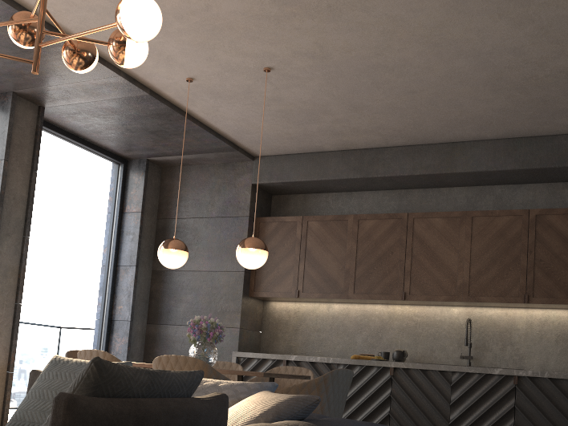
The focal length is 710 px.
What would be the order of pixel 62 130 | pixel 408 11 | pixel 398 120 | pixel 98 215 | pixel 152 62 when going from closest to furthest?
pixel 408 11
pixel 152 62
pixel 398 120
pixel 62 130
pixel 98 215

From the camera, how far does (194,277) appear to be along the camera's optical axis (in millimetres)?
7707

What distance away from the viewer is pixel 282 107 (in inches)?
248

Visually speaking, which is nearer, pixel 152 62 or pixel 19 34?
pixel 19 34

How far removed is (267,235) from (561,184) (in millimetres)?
2970

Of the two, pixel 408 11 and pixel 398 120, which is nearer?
pixel 408 11

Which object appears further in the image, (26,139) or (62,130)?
(62,130)

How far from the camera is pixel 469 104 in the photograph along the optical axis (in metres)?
5.90

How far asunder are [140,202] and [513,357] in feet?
13.8

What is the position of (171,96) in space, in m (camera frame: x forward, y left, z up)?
(6.24, 0.97, 0.99)

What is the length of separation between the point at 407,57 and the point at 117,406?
3.92m

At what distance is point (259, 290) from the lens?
7485 millimetres

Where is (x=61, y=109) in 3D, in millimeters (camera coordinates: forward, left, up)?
(6624, 2033, 935)

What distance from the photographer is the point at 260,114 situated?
21.3ft

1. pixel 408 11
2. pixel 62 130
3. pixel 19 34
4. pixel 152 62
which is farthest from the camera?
pixel 62 130

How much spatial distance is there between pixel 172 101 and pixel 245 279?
210 cm

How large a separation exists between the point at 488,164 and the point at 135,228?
3753 millimetres

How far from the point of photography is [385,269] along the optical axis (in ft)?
22.7

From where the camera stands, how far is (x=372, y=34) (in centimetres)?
489

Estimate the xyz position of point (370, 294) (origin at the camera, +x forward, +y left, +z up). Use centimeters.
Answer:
(694, -85, -80)

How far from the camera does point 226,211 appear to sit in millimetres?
7725

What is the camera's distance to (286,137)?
705 cm

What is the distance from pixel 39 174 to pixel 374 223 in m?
3.29
